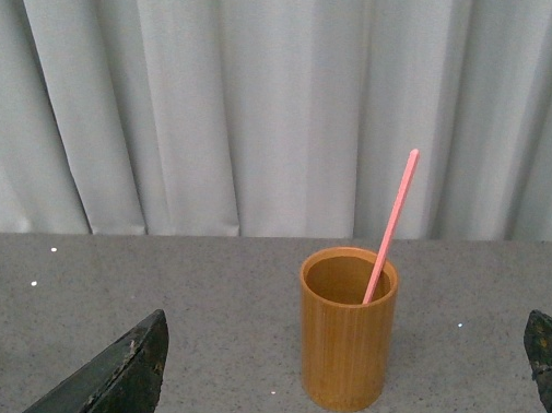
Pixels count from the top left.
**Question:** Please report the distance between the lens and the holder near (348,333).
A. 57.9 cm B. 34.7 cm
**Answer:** B

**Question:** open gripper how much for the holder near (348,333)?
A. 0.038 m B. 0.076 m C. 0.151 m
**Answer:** B

